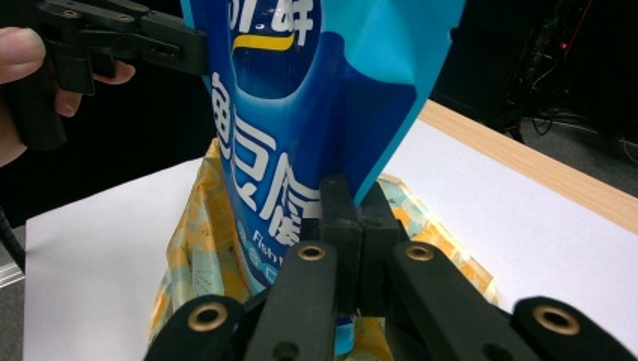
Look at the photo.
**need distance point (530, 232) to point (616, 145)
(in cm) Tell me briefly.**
approx 166.0 centimeters

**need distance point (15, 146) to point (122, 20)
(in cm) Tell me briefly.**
approx 12.4 centimeters

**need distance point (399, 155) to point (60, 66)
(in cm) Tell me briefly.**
approx 35.3 centimeters

